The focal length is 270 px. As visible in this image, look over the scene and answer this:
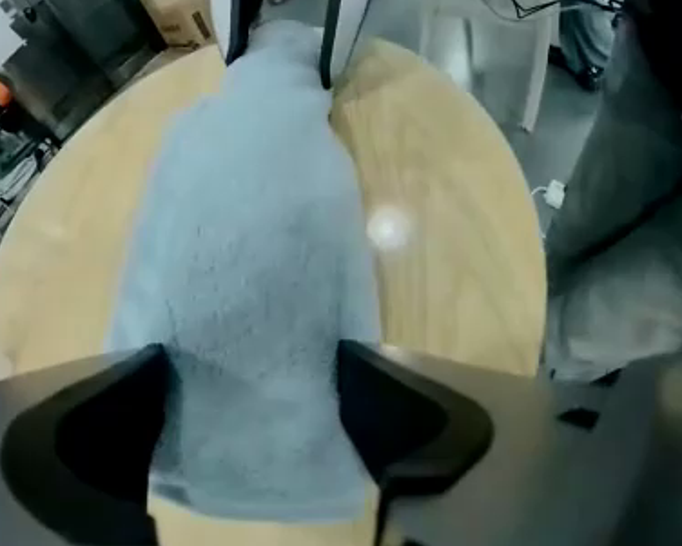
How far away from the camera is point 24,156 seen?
1.279 meters

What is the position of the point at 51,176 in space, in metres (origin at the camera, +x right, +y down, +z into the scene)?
(-0.412, -0.123, 0.234)

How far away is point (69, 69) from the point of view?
46.66 inches

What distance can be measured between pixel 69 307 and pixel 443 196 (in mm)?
297

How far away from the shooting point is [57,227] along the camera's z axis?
198 millimetres

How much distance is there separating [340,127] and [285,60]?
64mm

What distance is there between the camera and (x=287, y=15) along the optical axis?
67.04 inches

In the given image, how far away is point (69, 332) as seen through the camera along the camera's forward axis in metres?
0.154

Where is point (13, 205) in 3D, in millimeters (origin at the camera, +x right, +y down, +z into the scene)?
(-2660, -412, 1177)

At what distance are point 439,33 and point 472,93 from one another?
24.37 inches

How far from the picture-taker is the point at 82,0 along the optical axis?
0.883m

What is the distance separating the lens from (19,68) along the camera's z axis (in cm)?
79.3

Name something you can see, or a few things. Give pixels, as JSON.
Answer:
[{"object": "towel", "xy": [249, 253]}]

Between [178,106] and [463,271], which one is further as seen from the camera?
[178,106]

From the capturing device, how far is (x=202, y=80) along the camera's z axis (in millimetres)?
257

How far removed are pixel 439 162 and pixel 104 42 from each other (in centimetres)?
313.8

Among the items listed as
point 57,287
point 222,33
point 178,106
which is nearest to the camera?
point 222,33

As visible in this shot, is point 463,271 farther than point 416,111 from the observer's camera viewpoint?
No
